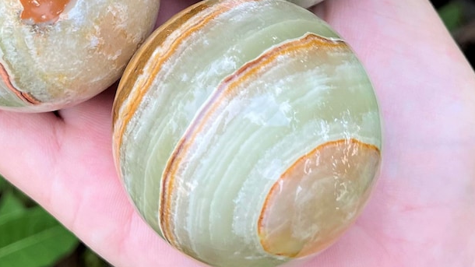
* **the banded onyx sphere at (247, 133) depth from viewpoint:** 21.2 centimeters
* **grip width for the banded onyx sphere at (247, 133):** 5.4 centimeters
